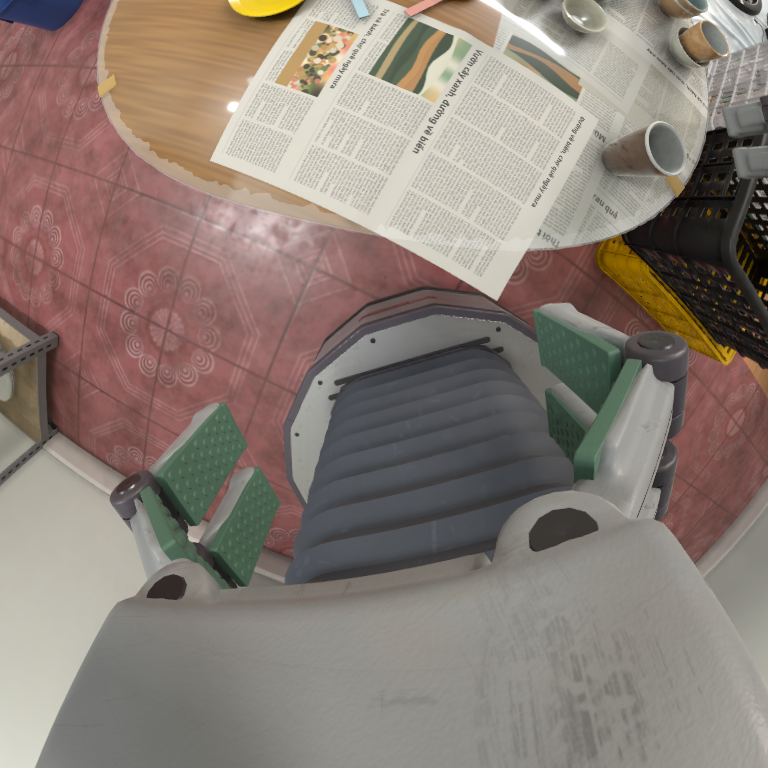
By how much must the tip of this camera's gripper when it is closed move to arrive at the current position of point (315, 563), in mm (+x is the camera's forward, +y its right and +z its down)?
(127, -55, 126)

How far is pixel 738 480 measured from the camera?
1021 mm

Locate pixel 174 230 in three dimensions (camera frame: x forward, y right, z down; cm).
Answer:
(71.4, -49.8, -36.5)

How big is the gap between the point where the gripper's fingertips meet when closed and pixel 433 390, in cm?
33.6

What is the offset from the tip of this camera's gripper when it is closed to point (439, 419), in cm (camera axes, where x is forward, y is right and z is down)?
(25.9, 5.7, 2.5)

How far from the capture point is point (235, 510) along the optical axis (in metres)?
0.113

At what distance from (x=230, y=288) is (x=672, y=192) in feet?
2.866

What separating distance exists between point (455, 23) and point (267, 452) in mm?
1001

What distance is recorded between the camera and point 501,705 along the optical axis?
1.9cm

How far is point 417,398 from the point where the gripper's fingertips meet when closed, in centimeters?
33.3

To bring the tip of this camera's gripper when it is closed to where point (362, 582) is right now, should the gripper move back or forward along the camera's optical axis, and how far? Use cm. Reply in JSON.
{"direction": "back", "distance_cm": 8.6}

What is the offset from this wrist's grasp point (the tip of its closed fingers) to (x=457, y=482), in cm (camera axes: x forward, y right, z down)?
(15.2, 5.6, 6.6)

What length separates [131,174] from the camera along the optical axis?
0.648 m

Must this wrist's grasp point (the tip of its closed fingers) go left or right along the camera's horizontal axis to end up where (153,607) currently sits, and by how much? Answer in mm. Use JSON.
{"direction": "left", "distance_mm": 35}

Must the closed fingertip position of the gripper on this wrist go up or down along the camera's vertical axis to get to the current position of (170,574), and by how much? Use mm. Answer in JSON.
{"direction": "down", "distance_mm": 18}

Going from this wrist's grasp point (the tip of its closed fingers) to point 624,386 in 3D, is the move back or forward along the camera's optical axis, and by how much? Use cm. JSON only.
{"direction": "back", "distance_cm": 7.2}

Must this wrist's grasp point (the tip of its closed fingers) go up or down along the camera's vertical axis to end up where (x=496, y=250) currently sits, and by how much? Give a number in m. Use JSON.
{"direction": "up", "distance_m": 0.172}

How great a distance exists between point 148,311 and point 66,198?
0.464 m

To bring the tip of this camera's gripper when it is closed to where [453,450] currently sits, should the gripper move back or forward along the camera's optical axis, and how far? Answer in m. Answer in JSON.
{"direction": "forward", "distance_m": 0.198}

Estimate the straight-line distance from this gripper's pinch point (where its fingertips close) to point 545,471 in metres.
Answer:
0.196
